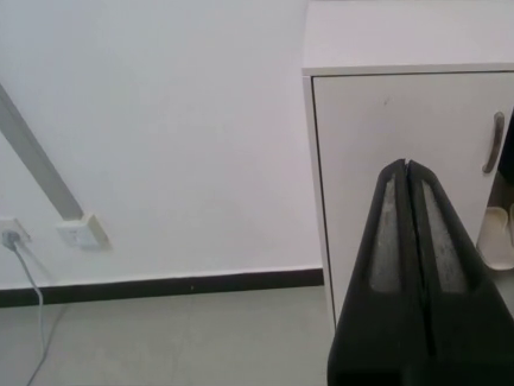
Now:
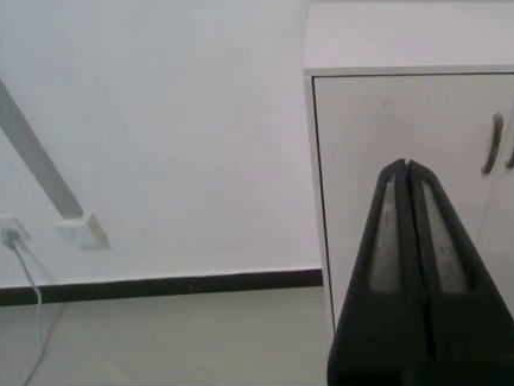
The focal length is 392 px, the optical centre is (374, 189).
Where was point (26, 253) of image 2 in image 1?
[27, 254]
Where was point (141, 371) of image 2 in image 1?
[143, 371]
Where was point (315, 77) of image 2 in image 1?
[314, 77]
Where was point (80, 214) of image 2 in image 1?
[80, 215]
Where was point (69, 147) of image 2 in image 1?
[69, 149]
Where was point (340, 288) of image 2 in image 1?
[340, 287]
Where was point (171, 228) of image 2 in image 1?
[172, 229]
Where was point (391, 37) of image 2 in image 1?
[390, 36]
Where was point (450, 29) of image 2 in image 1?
[450, 27]
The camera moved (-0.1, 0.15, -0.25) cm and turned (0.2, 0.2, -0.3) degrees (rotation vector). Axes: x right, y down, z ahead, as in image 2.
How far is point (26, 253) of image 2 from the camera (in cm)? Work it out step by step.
In image 1: (27, 254)
Lens distortion: small
With the camera's turn undone = (27, 254) rotated by (-0.2, -0.2, 0.3) degrees = (24, 254)
Shift in x = 24 - 26 = -2 px, too small to triangulate
Depth ~ 87.4 cm
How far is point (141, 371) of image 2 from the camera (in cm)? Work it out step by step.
In image 1: (143, 371)
Lens distortion: small
With the camera's turn undone = (143, 371) rotated by (-0.2, -0.2, 0.3) degrees = (140, 372)
Shift in x = 140 - 141 = -1 px, too small to triangulate
Depth ~ 87.4 cm
